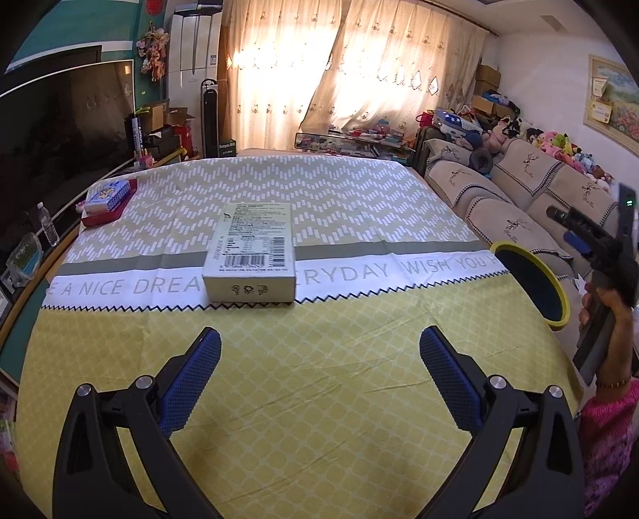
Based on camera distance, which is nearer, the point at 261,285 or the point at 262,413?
the point at 262,413

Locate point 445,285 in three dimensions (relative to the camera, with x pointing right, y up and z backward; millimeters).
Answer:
(138, -24, -240)

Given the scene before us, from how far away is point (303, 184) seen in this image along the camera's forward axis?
1.253 ft

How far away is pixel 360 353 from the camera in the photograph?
173 millimetres

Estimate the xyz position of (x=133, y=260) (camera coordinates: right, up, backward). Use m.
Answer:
(-0.201, 0.003, -0.213)

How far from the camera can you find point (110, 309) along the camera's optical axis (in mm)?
163

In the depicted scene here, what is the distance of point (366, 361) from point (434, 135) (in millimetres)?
2523

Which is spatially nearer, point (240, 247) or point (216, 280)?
point (216, 280)

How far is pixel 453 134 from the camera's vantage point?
187.2 cm

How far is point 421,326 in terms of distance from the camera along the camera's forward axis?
197 mm

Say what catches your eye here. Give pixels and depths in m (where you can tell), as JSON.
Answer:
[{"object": "pale cardboard box", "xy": [250, 255], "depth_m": 0.196}, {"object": "water bottle", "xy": [48, 223]}, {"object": "beige sofa", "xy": [519, 179], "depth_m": 1.409}, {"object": "dark TV screen", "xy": [60, 132]}, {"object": "red tray", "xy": [114, 215], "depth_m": 0.256}, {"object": "yellow-rimmed bin", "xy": [509, 244], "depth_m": 0.420}]

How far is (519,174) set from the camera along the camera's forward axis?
1.412m

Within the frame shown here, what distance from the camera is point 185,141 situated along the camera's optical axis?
182.0cm

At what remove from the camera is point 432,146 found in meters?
1.943

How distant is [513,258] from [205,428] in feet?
2.012

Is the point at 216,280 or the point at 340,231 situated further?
the point at 340,231

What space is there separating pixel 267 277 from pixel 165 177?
31.4 centimetres

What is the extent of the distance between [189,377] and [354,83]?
2947mm
